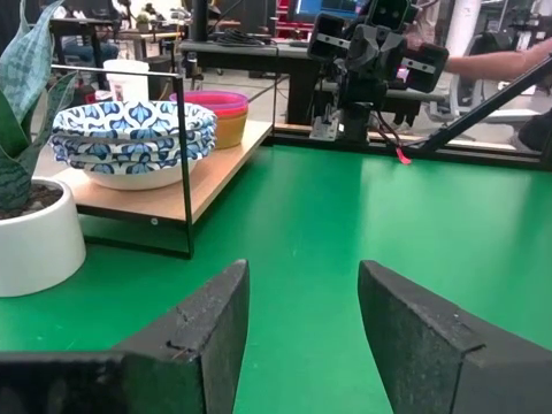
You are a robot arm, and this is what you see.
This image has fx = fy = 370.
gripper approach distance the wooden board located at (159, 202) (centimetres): 26.6
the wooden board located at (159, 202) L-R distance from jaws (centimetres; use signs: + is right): -12.6
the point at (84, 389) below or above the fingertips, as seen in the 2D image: below
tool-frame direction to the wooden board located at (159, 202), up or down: down
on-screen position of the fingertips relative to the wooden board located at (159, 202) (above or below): below
